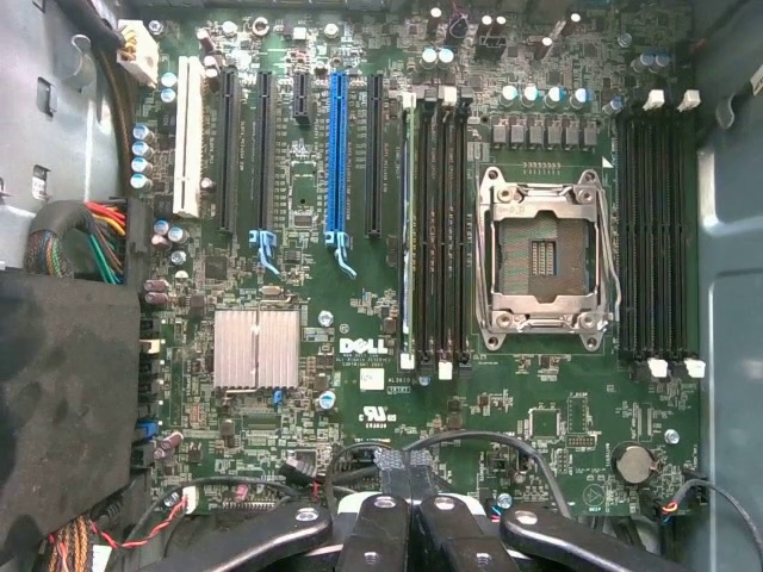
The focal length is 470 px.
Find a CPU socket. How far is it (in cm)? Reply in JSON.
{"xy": [544, 249], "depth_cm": 26.3}
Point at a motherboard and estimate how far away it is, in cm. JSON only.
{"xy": [425, 207], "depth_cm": 26.1}
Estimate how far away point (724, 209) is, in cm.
25.5
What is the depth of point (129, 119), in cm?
25.8
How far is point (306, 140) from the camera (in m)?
0.27
